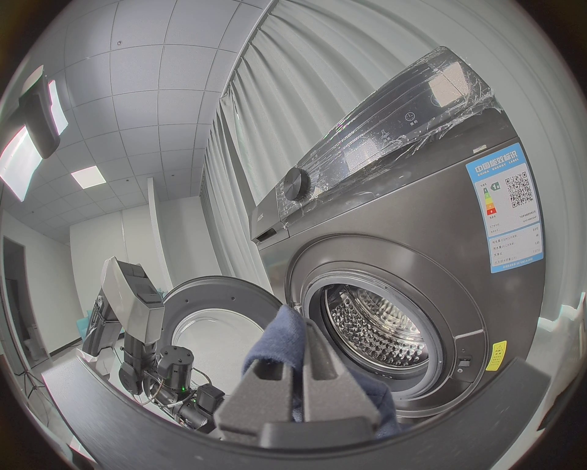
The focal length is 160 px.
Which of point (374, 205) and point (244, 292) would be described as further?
point (244, 292)

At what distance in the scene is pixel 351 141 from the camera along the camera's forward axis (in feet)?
0.580

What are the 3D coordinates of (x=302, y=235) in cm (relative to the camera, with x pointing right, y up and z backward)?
(1.6, 0.0, -30.1)

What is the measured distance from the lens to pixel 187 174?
2945 mm

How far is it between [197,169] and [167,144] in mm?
992

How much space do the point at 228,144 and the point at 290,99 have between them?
1.041 meters

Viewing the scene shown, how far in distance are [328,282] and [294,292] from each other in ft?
0.485

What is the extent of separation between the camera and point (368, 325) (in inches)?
19.29

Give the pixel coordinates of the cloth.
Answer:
(280, 337)

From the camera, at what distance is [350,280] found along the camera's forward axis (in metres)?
0.239

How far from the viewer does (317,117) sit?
0.782m

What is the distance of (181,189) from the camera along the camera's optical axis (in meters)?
3.357

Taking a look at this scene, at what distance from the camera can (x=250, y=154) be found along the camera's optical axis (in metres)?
1.356

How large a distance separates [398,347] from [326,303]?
0.328 m

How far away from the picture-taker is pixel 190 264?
327.5cm

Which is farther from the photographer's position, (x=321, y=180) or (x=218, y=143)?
(x=218, y=143)

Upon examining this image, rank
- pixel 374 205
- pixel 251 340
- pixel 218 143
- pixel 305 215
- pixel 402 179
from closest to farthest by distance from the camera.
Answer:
pixel 402 179 < pixel 374 205 < pixel 305 215 < pixel 251 340 < pixel 218 143

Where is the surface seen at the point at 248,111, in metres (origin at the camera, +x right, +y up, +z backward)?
(-0.434, 1.169, -1.238)
